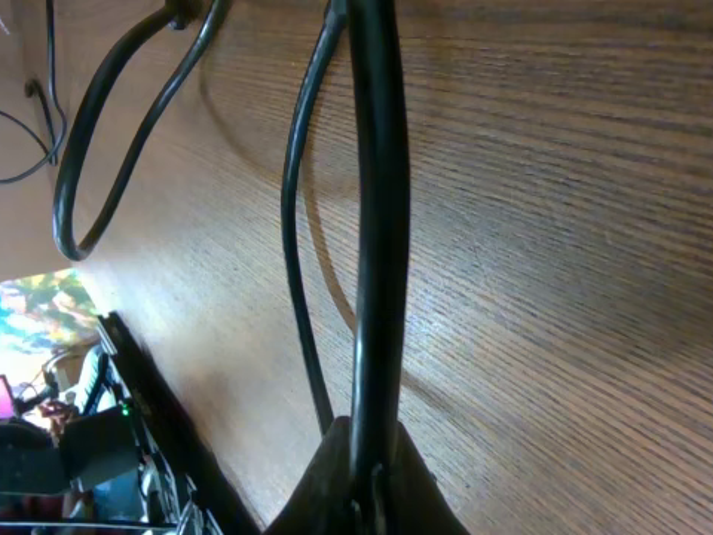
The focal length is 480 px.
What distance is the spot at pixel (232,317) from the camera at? Looks like 281 mm.
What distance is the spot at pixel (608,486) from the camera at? Looks like 109 mm.
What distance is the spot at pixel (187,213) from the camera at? Looks like 303 mm.
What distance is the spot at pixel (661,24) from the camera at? Looks like 81 mm.
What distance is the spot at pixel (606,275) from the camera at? Looks like 98 mm.
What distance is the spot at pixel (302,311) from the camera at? Looks like 204 mm.
